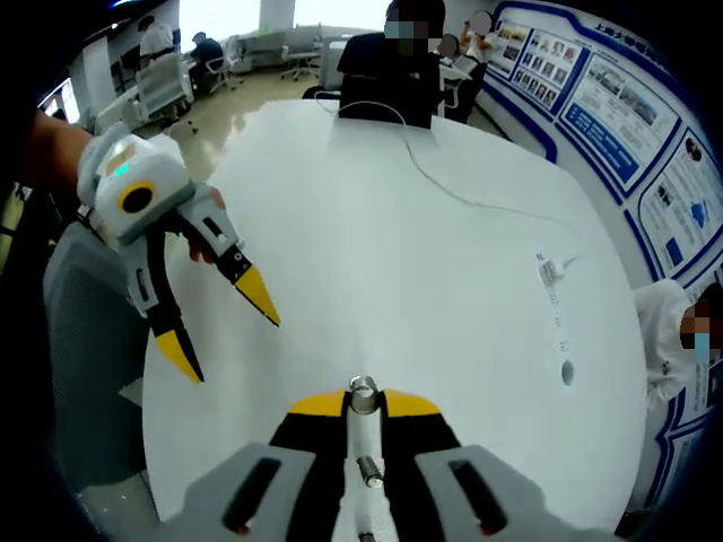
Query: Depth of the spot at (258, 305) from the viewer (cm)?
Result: 16.1 centimeters
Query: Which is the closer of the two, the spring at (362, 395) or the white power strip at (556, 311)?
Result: The spring
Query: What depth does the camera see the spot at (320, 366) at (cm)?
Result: 22.5 centimeters
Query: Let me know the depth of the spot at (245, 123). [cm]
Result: 168.6 centimeters
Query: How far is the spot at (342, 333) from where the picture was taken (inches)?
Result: 9.6 inches
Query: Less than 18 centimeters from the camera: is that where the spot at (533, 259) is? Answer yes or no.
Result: No
